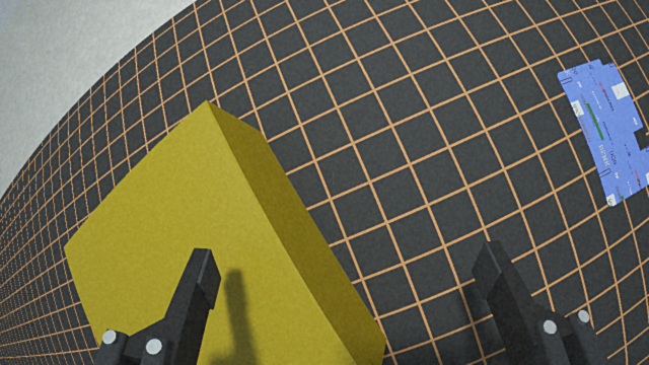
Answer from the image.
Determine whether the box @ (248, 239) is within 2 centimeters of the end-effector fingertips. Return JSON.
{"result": false}

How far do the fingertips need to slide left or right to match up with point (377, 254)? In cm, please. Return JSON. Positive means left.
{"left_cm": -2.0}

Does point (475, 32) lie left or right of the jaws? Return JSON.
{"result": "right"}

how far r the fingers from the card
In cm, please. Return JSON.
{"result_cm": 17.6}

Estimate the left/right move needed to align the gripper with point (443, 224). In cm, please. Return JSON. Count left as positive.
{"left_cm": -5.4}

